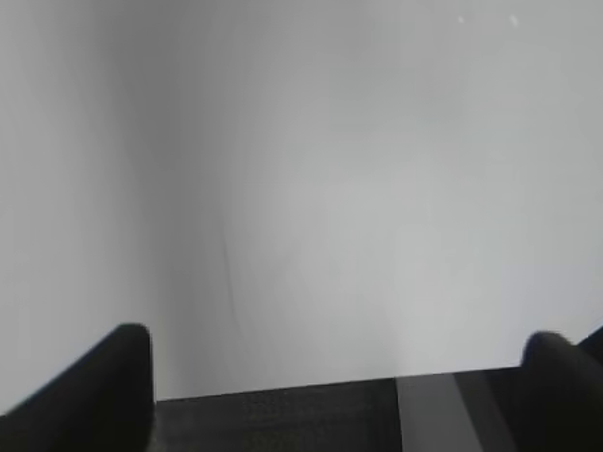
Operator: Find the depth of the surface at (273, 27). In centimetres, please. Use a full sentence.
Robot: From where the picture was taken, the surface at (273, 27) is about 27.7cm away.
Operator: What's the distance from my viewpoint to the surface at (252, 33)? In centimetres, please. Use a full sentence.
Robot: The depth of the surface at (252, 33) is 27.8cm.
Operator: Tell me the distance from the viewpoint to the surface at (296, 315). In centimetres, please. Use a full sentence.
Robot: From the viewpoint of this photo, the surface at (296, 315) is 30.1cm away.
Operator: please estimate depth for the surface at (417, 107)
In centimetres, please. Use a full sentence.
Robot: In this image, the depth of the surface at (417, 107) is roughly 28.1cm.
